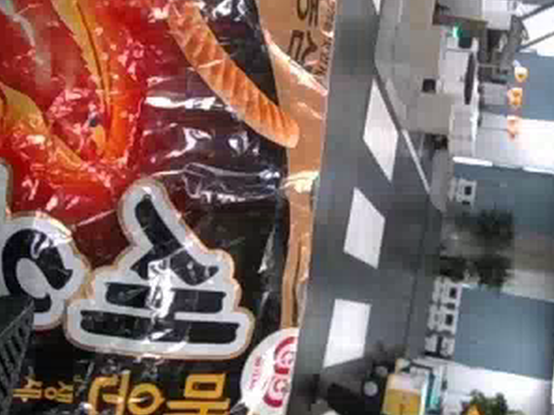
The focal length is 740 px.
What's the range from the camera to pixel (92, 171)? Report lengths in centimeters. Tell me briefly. The range from the camera to pixel (92, 171) is 18.0 cm.
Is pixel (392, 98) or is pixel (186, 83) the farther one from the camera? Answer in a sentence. When pixel (392, 98) and pixel (186, 83) are compared by camera distance, the farther is pixel (392, 98).
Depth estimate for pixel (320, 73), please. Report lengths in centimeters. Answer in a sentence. As far as I can tell, pixel (320, 73) is 20.3 cm from the camera.
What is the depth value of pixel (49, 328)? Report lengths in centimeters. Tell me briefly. Pixel (49, 328) is at a depth of 17.7 cm.
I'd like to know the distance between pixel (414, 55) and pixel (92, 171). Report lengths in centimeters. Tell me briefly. As the crow flies, pixel (414, 55) to pixel (92, 171) is 647.7 cm.
